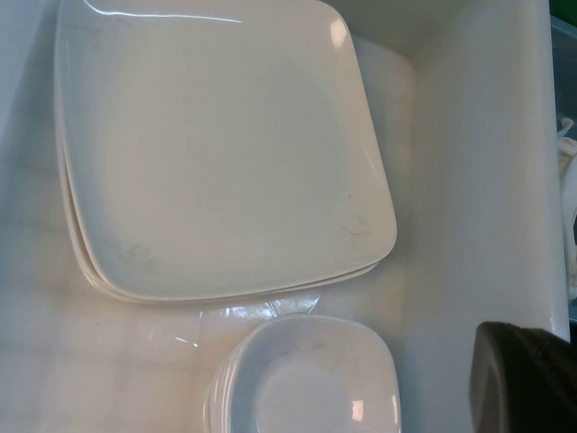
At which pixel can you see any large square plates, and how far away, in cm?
x=222, y=151, 41.7 centimetres

